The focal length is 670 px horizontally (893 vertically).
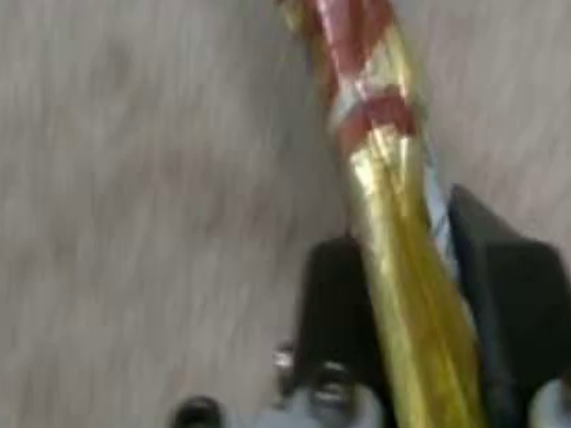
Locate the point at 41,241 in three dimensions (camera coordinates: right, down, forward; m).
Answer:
(-0.050, 0.005, 0.146)

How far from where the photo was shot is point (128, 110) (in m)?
0.160

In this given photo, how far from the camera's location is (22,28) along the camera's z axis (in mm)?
169

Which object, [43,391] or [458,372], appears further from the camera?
[43,391]

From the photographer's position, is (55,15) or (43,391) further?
(55,15)

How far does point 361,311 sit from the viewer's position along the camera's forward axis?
0.317 feet

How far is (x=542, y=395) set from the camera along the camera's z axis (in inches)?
3.14

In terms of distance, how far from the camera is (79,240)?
146 millimetres

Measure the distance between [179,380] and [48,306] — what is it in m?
0.029

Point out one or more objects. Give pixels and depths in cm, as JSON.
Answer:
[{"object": "twisted wrapper", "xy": [359, 69], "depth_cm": 10.4}]

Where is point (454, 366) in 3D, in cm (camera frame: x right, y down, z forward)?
(2.4, 1.6, 9.0)

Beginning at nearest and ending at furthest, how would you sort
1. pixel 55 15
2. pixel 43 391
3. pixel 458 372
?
pixel 458 372 → pixel 43 391 → pixel 55 15

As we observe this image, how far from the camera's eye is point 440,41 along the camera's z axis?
0.171 meters

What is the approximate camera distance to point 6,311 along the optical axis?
140mm

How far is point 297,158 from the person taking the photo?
157 millimetres

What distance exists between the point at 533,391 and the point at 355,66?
0.046 m

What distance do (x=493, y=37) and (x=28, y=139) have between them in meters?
0.114
